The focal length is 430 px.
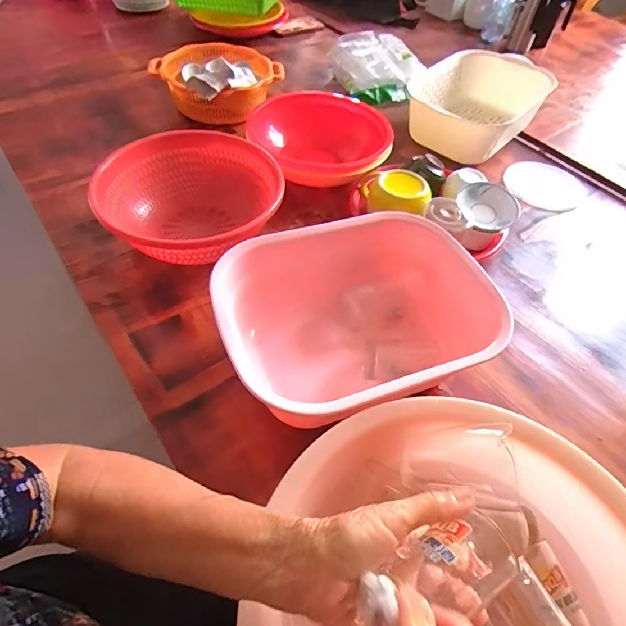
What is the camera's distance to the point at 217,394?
19.84 inches

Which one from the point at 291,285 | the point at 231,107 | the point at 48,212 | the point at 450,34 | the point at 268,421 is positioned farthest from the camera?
the point at 450,34

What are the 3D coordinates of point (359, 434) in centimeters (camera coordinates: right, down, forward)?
(4.1, 10.7, 37.3)

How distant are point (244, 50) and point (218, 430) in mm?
889

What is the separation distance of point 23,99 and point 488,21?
122.3cm

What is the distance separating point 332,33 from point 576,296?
108.5cm

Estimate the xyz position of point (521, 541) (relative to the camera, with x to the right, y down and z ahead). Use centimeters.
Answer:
(18.5, 20.3, 37.8)

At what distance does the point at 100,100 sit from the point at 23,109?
0.150m

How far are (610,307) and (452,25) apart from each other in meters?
1.104

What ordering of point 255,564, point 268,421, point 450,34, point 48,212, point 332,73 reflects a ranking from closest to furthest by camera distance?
1. point 255,564
2. point 268,421
3. point 48,212
4. point 332,73
5. point 450,34

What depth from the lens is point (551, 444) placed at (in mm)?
379

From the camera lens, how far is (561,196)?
31.82 inches

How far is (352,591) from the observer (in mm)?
254

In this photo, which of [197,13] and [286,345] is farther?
[197,13]

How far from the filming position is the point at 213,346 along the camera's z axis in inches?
21.28

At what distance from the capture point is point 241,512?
27.6 centimetres

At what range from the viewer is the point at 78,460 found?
0.301m

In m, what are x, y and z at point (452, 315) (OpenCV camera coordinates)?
(0.183, 0.003, 0.561)

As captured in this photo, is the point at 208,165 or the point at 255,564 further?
the point at 208,165

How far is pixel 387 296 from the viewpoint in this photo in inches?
22.30

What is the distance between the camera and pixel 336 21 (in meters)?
1.289

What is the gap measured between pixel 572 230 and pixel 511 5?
0.821 metres

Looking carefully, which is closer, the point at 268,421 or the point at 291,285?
the point at 268,421
